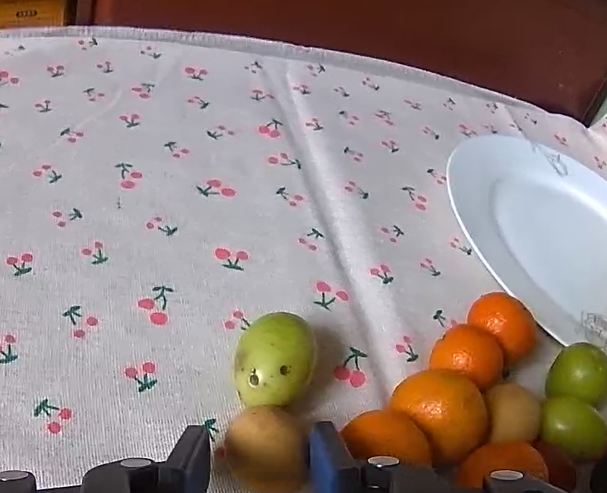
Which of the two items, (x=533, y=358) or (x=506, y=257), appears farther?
(x=506, y=257)

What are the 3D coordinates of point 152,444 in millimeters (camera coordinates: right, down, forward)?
(-47, 61, 164)

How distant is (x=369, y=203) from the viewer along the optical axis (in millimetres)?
288

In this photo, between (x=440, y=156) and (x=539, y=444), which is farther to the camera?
(x=440, y=156)

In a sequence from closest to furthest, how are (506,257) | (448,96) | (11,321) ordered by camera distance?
(11,321), (506,257), (448,96)

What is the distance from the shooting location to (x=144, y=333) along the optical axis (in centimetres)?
19.4

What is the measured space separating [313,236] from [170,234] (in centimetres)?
6.5

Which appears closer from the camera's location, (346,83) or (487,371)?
(487,371)

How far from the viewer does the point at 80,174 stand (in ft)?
0.80

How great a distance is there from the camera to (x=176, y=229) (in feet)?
0.78

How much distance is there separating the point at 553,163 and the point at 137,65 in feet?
0.94

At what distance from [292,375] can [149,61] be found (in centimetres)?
23.6

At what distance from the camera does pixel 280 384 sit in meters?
0.18

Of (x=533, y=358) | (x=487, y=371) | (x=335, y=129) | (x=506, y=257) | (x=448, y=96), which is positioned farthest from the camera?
(x=448, y=96)

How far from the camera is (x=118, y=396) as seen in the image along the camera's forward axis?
0.17 m

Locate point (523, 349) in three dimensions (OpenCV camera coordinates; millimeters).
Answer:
(92, 41, 222)

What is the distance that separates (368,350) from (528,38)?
1.061 feet

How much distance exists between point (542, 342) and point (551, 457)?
0.08 m

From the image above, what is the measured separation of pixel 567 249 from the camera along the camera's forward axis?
1.042 ft

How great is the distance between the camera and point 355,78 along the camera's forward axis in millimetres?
389

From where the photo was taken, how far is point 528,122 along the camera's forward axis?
437mm

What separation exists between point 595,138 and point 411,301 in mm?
343

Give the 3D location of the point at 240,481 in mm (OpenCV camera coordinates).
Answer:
(-18, 68, 153)
